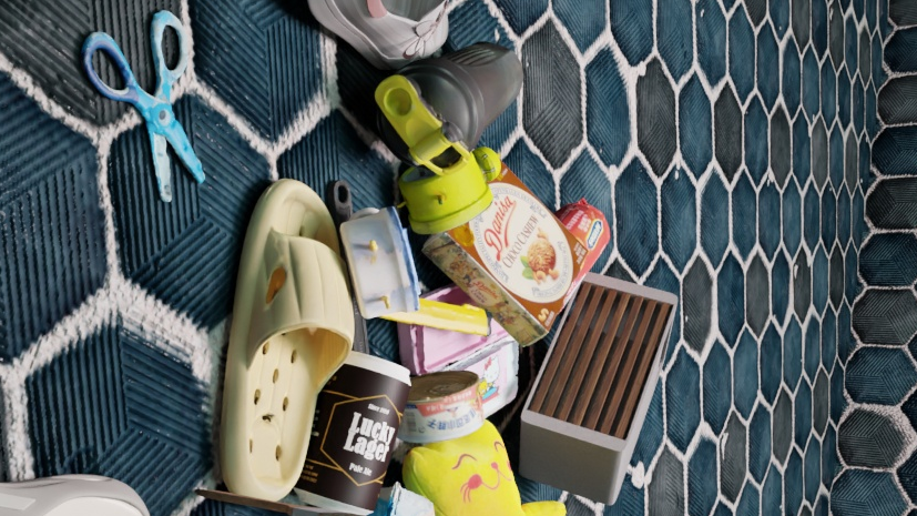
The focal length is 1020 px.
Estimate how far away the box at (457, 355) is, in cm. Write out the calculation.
Edges: (397, 324), (494, 414)
Real size parallel to the image plane ≈ 13.5 cm
Apparent size = sqrt((494 - 397)^2 + (414 - 324)^2) = 132 px
Distance from the camera = focal length * real size / apparent size = 1020 * 13.5 / 132 = 104.3 cm
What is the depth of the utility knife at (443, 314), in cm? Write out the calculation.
Edges: (382, 316), (488, 334)
Real size parallel to the image plane ≈ 10.0 cm
Apparent size = sqrt((488 - 382)^2 + (334 - 316)^2) = 108 px
Distance from the camera = focal length * real size / apparent size = 1020 * 10.0 / 108 = 94.4 cm
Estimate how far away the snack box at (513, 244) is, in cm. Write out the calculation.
Edges: (437, 232), (543, 337)
Real size parallel to the image plane ≈ 15.1 cm
Apparent size = sqrt((543 - 437)^2 + (337 - 232)^2) = 149 px
Distance from the camera = focal length * real size / apparent size = 1020 * 15.1 / 149 = 103.4 cm
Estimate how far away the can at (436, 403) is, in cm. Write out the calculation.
Edges: (402, 416), (486, 416)
Real size parallel to the image plane ≈ 7.5 cm
Apparent size = 486 - 402 = 84 px
Distance from the camera = focal length * real size / apparent size = 1020 * 7.5 / 84 = 91.1 cm
